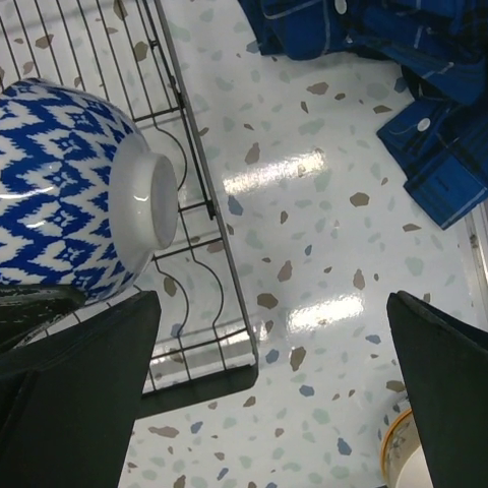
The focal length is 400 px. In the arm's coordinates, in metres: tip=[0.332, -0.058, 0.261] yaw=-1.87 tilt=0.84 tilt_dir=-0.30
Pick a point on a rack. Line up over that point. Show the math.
Rack: at (106, 48)
Where the gripper would land: (272, 259)
Offset right in the image ≈ -0.160 m
Offset up in the image ≈ 0.203 m
Image right, in the arm's axes = (cos(yaw), sin(yaw)) = (cos(-1.87), sin(-1.87)) = (-0.295, -0.956)
Image up, in the arm's axes = (-sin(yaw), cos(yaw)) = (0.956, -0.295)
Move = offset right * image right + offset up * image up = -0.160 * (-0.295, -0.956) + 0.203 * (0.956, -0.295) = (0.241, 0.093) m
New position = tip + move = (0.332, -0.058) + (0.241, 0.093) = (0.573, 0.035) m
Length of the move = sqrt(0.241^2 + 0.093^2) = 0.258 m
Already lined up (within 0.02 m)? 0.258 >= 0.02, so no
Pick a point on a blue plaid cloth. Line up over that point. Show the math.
Blue plaid cloth: at (465, 142)
Where the gripper would land: (272, 259)
Offset right in the image ≈ 0.171 m
Offset up in the image ≈ 0.107 m
Image right, in the arm's axes = (cos(yaw), sin(yaw)) = (cos(-1.87), sin(-1.87)) = (-0.295, -0.956)
Image up, in the arm's axes = (-sin(yaw), cos(yaw)) = (0.956, -0.295)
Move = offset right * image right + offset up * image up = 0.171 * (-0.295, -0.956) + 0.107 * (0.956, -0.295) = (0.052, -0.195) m
New position = tip + move = (0.332, -0.058) + (0.052, -0.195) = (0.384, -0.253) m
Length of the move = sqrt(0.052^2 + (-0.195)^2) = 0.202 m
Already lined up (within 0.02 m)? 0.202 >= 0.02, so no
